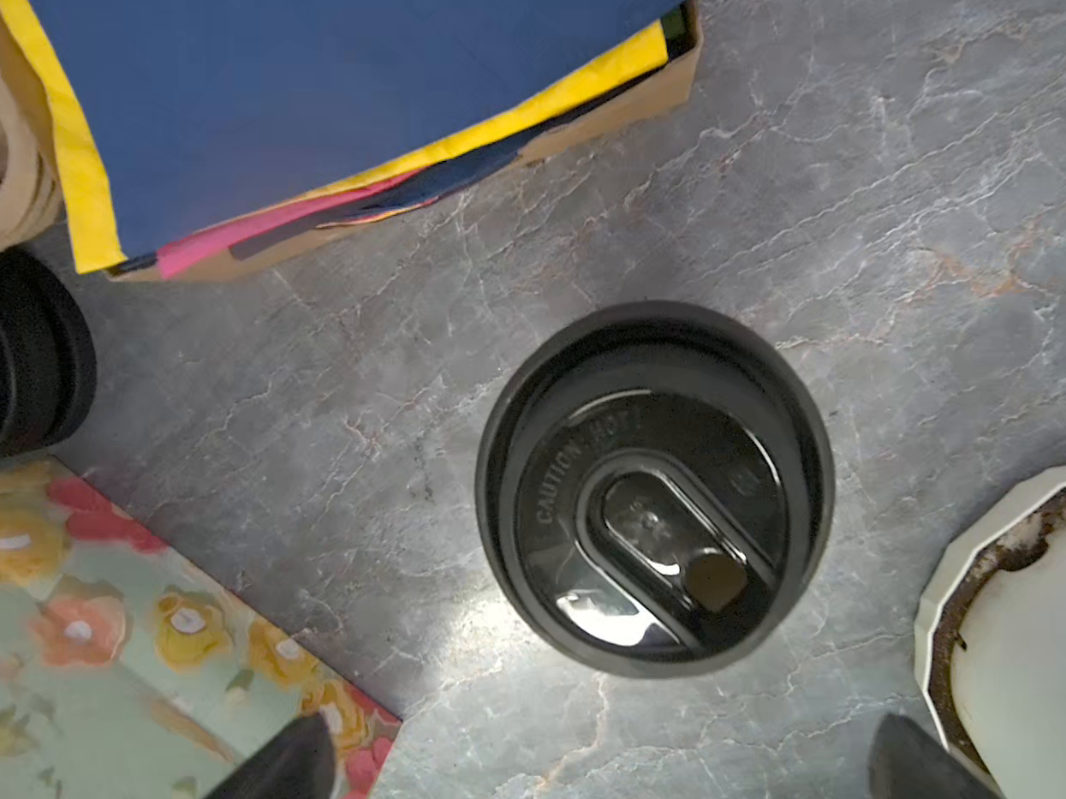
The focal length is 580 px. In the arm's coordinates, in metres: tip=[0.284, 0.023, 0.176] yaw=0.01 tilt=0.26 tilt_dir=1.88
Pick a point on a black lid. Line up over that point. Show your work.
Black lid: pixel (655, 491)
Where the gripper would land: (606, 610)
Gap right in the image: about 0.010 m
Gap up in the image: about 0.027 m
Image right, in the arm's axes = (cos(yaw), sin(yaw)) = (cos(0.01), sin(0.01)) = (1.000, 0.010)
Image up, in the arm's axes = (-sin(yaw), cos(yaw)) = (-0.010, 1.000)
Move = gap right * image right + gap up * image up = 0.010 * (1.000, 0.010) + 0.027 * (-0.010, 1.000) = (0.010, 0.027) m
Goal = tip + move = (0.284, 0.023) + (0.010, 0.027) = (0.294, 0.050) m
Length of the move = sqrt(0.010^2 + 0.027^2) = 0.029 m
Lined up before the move (within 0.02 m)? 0.029 >= 0.02, so no
